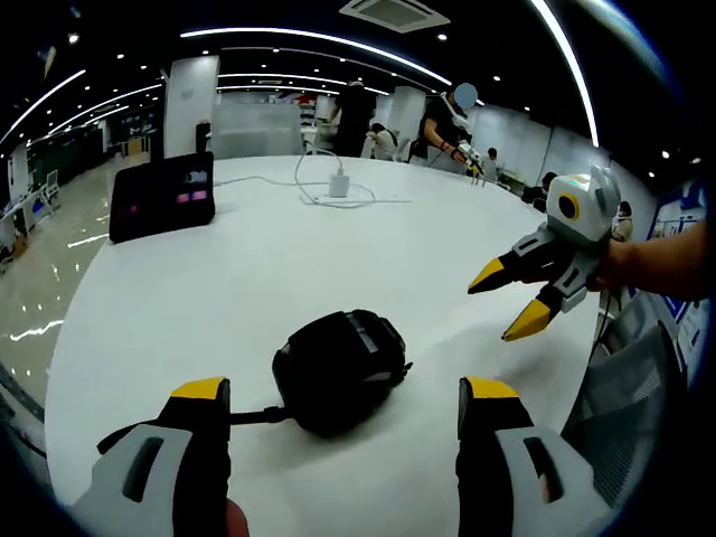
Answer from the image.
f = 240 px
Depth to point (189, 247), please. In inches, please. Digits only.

12.0

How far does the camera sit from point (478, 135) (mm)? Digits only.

5222

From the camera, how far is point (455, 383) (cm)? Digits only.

19.9

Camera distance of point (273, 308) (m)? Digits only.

0.245

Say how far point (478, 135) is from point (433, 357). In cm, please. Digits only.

726.5

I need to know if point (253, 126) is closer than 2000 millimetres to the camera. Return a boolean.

True

